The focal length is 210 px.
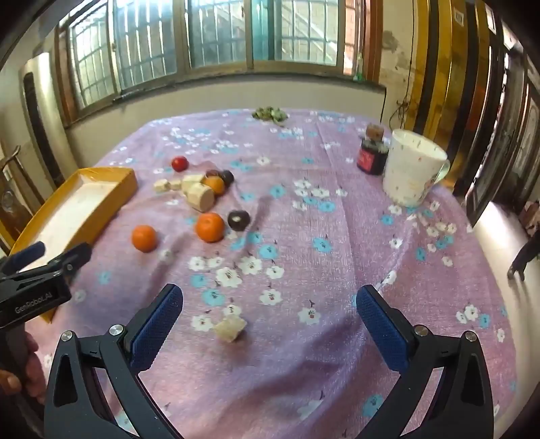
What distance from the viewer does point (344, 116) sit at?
0.623 meters

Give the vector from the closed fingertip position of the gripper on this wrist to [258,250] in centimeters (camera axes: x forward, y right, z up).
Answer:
(10.9, -1.3, 0.8)

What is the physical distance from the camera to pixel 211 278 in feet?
0.687

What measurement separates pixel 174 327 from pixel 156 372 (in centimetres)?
5.2

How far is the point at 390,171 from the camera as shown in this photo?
0.933ft

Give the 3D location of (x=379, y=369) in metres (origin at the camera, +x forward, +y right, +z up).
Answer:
(0.130, 0.097, -0.127)

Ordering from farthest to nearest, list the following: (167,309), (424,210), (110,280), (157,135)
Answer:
(157,135) > (424,210) > (110,280) > (167,309)

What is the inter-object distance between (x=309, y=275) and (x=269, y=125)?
466mm

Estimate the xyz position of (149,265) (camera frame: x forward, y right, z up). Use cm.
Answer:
(22.1, -14.6, -5.0)

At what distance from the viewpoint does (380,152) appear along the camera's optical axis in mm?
319

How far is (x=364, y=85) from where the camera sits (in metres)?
1.033

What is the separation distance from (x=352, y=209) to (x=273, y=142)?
25.9 cm

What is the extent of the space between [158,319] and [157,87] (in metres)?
1.595

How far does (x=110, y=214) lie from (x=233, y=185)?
22.0 cm

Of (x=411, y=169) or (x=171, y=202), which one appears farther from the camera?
(x=171, y=202)

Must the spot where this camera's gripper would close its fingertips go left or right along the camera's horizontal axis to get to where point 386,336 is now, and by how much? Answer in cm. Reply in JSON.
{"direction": "right", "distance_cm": 4.9}

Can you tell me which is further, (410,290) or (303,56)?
(303,56)

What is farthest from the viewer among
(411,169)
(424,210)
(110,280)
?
(424,210)

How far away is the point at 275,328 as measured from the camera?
0.173 meters

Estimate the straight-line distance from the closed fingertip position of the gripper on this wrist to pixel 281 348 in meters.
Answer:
0.077

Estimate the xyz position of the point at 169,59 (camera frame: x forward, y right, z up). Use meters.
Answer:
(1.080, -0.761, 1.273)

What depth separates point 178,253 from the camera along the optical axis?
0.772ft

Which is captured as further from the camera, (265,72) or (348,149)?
(265,72)

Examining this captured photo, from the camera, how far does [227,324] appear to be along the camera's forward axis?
0.159 meters

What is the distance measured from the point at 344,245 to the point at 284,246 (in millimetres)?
74

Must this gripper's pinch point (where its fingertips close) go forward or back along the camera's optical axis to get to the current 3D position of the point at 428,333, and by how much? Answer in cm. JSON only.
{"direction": "back", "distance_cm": 7.4}

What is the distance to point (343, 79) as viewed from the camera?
1029 mm
